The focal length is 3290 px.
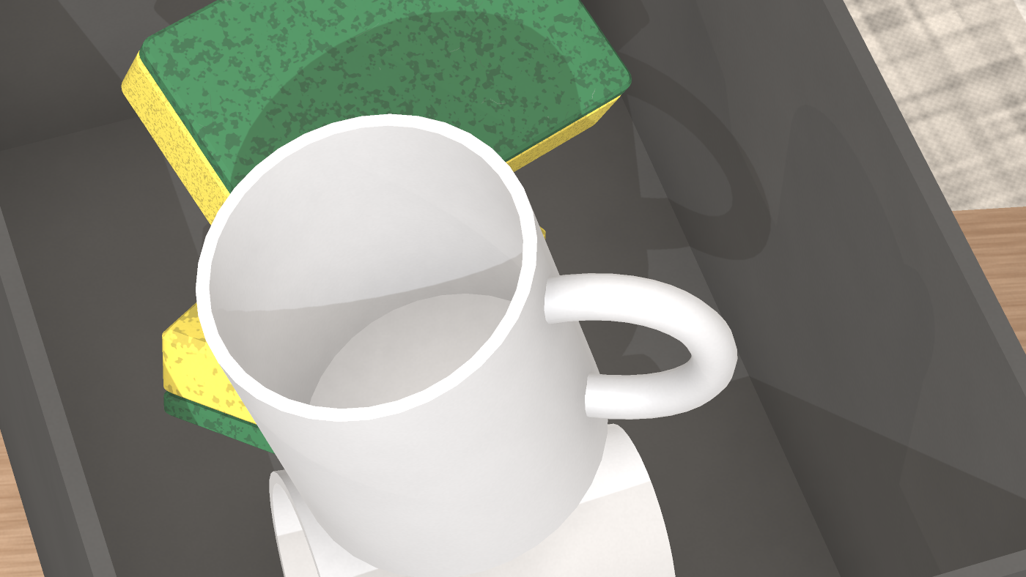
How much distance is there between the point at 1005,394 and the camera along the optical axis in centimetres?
70.0

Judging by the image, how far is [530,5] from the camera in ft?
2.688

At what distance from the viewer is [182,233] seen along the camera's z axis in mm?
912

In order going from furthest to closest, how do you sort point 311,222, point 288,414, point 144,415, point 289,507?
point 144,415, point 289,507, point 311,222, point 288,414

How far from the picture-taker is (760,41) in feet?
2.632

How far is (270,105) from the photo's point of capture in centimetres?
78.9

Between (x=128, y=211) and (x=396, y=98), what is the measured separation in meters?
0.143

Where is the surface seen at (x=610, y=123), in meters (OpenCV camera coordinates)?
(0.028, -0.047, 0.938)

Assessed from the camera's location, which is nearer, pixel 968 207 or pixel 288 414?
pixel 288 414

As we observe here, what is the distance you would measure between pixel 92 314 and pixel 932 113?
0.812ft

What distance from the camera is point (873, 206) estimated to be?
75.1 centimetres

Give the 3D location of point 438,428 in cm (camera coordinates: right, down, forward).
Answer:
(-1.6, 2.9, 68.7)

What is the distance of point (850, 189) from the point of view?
765mm

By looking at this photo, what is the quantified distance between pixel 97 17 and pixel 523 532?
23.4 centimetres

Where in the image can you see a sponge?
(366,64)

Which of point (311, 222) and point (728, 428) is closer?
point (311, 222)

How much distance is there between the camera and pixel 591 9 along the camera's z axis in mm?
950

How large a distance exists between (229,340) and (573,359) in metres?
0.076
